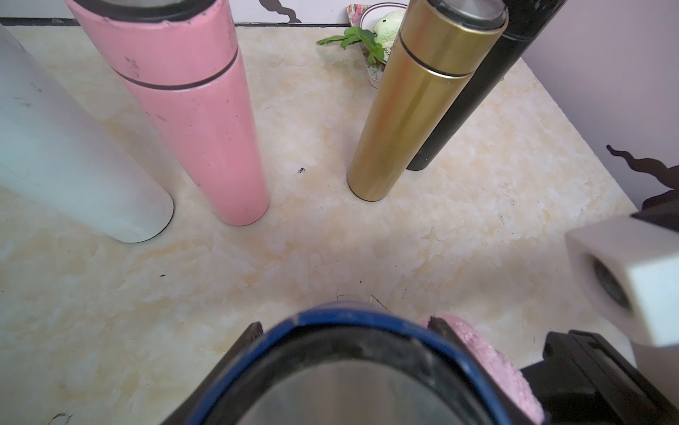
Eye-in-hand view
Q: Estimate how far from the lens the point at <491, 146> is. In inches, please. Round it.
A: approximately 17 in
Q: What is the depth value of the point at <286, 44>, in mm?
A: approximately 423 mm
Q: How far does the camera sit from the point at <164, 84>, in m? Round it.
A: approximately 0.11 m
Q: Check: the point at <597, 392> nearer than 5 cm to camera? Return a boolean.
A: false
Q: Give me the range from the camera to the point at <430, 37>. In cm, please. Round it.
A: approximately 15 cm
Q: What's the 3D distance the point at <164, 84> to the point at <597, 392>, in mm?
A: approximately 232 mm
